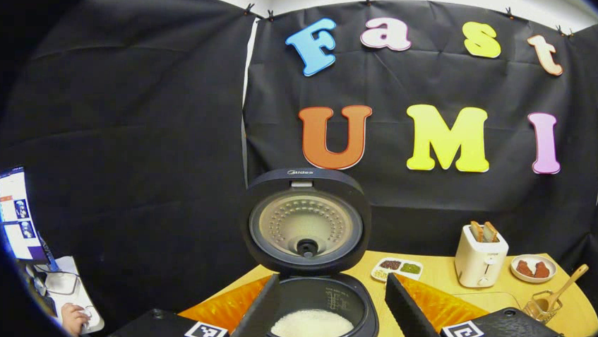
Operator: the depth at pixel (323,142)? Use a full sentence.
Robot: Relative to the camera, pixel (323,142) sits at a depth of 92.7 cm.
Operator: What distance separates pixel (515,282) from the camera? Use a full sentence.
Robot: The photo places pixel (515,282) at a depth of 34.1 cm.
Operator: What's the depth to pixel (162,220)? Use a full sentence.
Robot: Measured from the camera, pixel (162,220) is 81.8 cm away.
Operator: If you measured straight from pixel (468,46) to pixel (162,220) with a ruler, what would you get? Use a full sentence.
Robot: The estimated distance from pixel (162,220) to pixel (468,46) is 155.4 cm.
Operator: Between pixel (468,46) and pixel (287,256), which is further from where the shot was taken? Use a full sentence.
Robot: Of pixel (287,256) and pixel (468,46), the one with the larger depth is pixel (468,46).
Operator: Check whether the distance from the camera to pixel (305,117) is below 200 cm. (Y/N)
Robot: Y
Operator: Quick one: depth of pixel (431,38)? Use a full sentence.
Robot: From the lens, pixel (431,38) is about 70.5 cm away.
